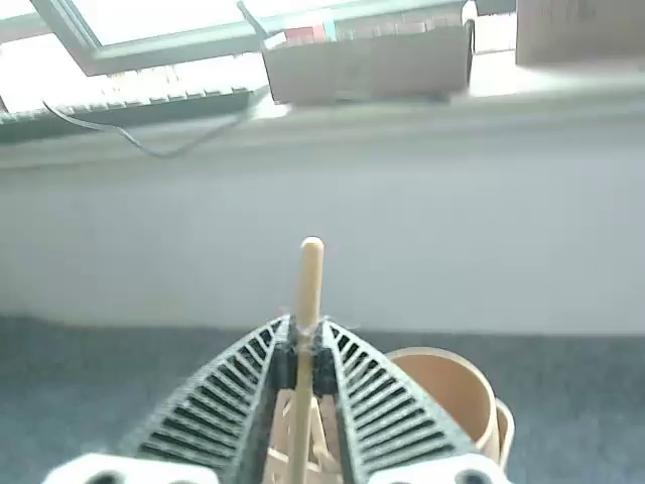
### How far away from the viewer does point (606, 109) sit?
36.6 cm

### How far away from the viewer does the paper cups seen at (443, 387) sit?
25.6 cm

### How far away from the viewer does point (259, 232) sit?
53.4 cm

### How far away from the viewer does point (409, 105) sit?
39.2 cm

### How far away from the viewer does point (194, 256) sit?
57.5 cm

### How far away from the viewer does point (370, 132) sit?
41.9 cm

